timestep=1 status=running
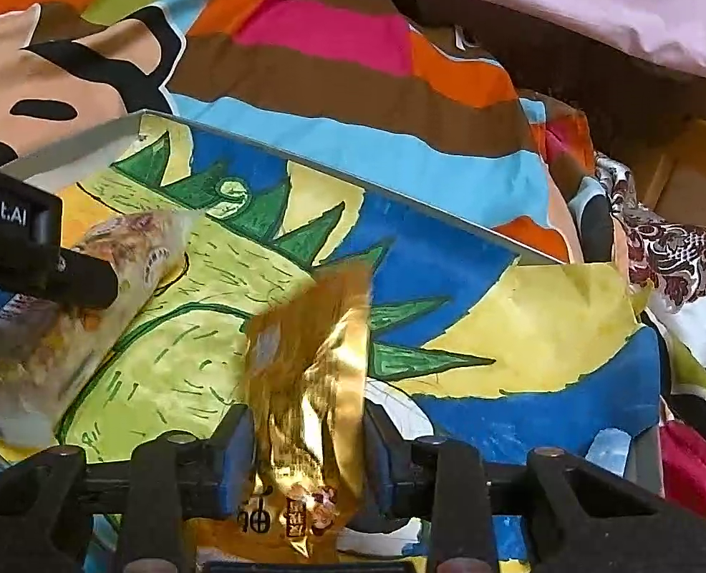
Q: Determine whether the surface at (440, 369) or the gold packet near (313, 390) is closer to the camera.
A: the gold packet near (313, 390)
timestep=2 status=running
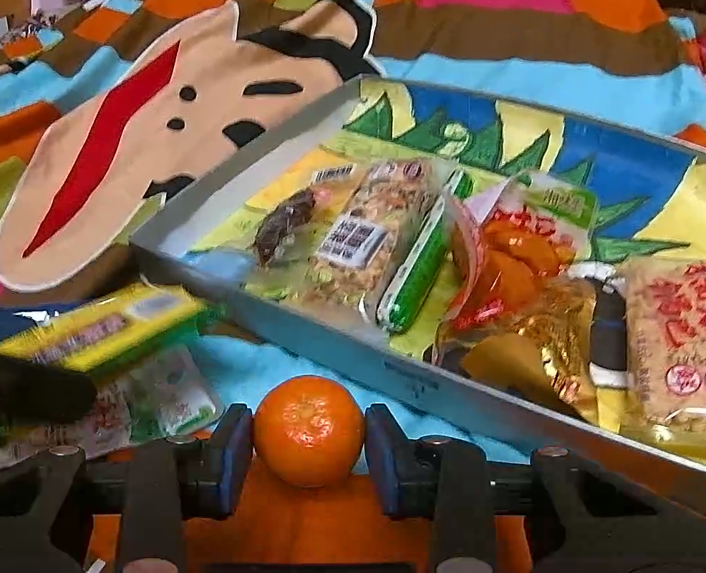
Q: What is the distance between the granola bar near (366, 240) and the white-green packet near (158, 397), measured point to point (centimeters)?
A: 11.9 centimeters
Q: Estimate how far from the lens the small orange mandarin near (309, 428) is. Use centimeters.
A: 13.1 centimeters
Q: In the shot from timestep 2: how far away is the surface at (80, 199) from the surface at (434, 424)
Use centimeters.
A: 27.9 centimeters
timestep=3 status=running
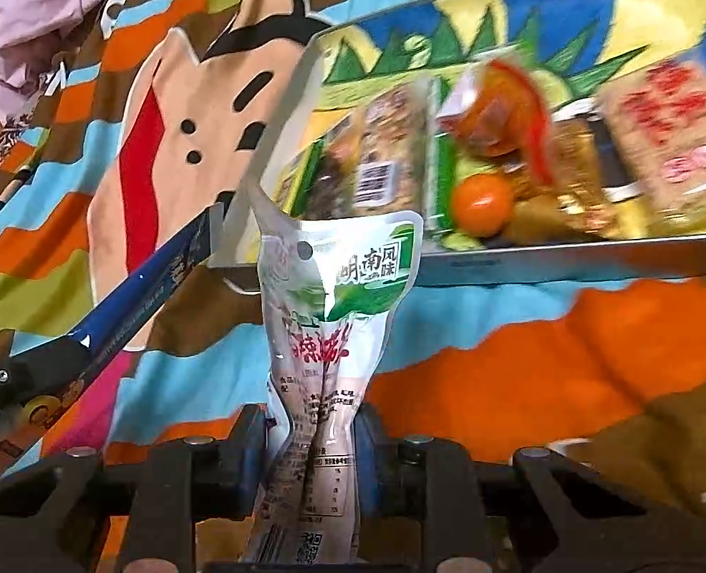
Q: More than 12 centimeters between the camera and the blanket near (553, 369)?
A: yes
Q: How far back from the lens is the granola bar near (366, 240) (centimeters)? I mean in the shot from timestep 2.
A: 25.3 centimeters
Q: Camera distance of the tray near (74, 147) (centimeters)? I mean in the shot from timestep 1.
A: 30.1 centimeters
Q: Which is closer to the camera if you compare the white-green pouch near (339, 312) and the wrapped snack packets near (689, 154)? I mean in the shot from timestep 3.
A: the white-green pouch
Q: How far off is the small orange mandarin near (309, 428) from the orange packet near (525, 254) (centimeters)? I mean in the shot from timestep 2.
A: 15.1 centimeters
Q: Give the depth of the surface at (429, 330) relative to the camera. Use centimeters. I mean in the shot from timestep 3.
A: 27.1 centimeters
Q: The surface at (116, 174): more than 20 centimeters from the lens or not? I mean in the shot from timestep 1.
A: yes
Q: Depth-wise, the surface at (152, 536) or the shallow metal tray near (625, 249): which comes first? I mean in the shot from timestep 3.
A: the surface at (152, 536)
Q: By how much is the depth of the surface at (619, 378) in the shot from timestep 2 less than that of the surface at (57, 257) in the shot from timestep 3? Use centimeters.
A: 20.3 centimeters
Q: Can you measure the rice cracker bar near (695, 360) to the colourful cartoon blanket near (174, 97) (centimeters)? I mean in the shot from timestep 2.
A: 38.4 centimeters
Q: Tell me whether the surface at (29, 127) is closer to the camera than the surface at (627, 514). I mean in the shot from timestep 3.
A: no
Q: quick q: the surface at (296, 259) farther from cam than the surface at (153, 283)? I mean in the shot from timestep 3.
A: no
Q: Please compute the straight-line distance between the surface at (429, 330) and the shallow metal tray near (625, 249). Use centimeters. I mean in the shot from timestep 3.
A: 10.8 centimeters
